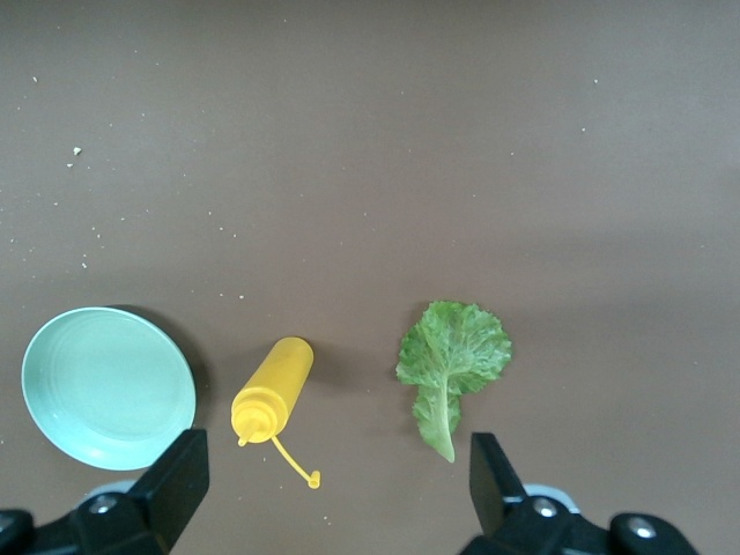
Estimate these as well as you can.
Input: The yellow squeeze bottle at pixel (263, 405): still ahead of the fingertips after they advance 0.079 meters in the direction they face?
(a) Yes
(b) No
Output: a
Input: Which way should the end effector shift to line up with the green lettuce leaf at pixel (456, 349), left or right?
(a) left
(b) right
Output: b
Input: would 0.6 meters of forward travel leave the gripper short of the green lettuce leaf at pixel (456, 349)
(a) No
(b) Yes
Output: a
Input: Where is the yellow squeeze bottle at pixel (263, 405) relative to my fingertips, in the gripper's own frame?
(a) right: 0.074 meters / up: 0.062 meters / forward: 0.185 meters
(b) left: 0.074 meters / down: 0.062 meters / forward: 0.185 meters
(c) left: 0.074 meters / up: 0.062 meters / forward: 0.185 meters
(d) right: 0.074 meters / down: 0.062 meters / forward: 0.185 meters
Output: b
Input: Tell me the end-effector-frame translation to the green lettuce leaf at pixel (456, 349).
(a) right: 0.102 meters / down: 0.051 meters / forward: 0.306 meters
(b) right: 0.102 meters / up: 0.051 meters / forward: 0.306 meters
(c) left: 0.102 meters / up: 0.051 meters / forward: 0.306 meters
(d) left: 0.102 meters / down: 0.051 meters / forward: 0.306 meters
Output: a
